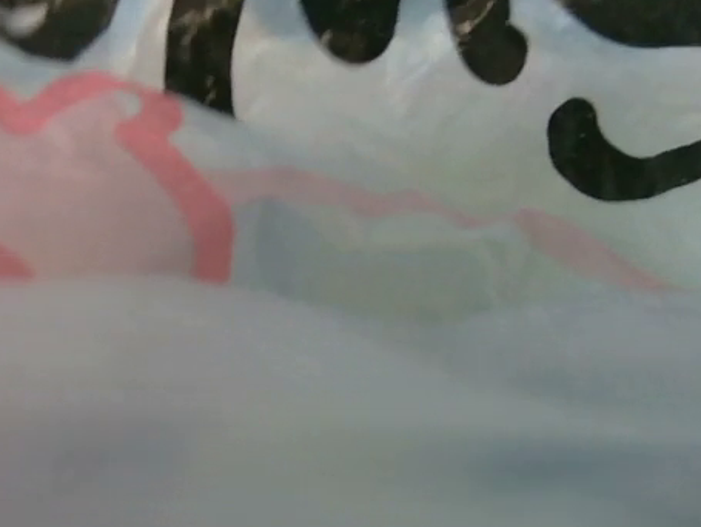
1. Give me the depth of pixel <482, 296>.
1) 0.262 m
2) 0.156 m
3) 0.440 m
2
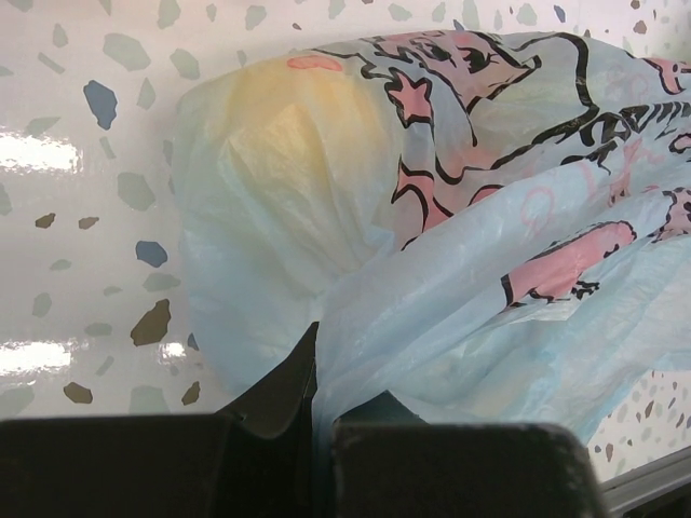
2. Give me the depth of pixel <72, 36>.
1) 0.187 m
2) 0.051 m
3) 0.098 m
1
